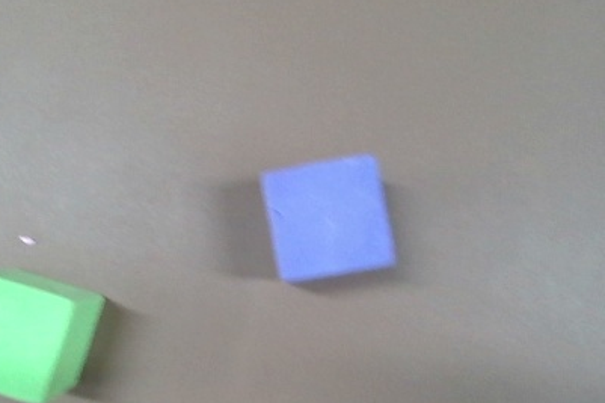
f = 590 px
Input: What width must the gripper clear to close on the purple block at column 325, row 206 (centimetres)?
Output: About 6.1 centimetres across.
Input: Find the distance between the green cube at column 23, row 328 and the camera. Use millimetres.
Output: Estimated at 307 millimetres.
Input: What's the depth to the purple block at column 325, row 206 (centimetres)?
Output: Maybe 30.6 centimetres.
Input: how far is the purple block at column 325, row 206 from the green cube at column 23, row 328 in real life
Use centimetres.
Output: 17.1 centimetres
